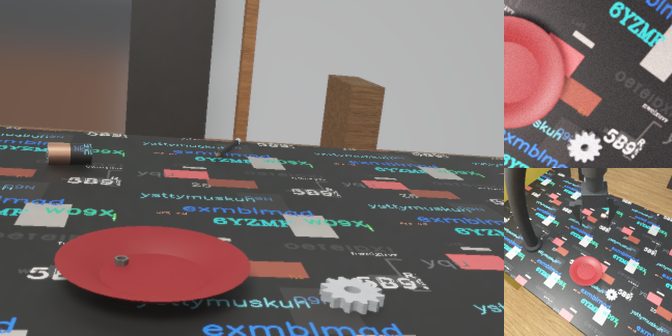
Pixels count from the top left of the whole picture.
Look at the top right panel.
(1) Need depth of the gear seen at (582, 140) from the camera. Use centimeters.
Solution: Around 39.9 centimeters.
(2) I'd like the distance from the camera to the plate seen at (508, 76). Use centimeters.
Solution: It's about 35.8 centimeters away.
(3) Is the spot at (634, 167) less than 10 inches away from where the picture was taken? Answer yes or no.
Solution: no
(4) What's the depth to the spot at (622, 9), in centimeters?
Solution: The depth is 36.3 centimeters.
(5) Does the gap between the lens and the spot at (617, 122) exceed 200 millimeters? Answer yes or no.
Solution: yes
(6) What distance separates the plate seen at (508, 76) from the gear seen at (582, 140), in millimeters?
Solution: About 135 millimeters, straight-line.
